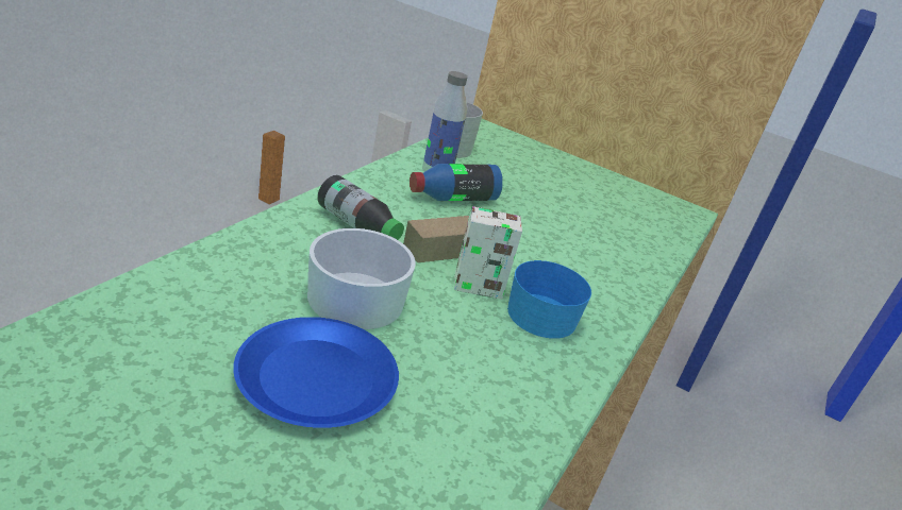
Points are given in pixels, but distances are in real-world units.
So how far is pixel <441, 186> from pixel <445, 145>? 4.2 in
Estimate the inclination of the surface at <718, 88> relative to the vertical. 0 degrees
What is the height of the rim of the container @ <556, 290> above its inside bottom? 1.9 in
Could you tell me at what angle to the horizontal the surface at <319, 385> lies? 0 degrees
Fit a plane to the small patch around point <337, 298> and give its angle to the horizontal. 87 degrees
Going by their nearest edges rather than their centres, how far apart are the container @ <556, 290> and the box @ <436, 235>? 3.6 in
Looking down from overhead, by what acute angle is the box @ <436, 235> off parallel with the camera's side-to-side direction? 29 degrees
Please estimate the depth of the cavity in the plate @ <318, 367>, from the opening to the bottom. 0.5 in
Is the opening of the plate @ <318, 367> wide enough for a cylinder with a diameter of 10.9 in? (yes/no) no
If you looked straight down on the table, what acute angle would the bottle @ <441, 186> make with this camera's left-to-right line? 23 degrees
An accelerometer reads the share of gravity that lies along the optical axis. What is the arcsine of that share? 31 degrees
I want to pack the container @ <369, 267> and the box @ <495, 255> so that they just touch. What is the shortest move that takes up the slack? 2.7 in
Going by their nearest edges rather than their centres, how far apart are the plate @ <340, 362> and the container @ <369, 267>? 0.3 in
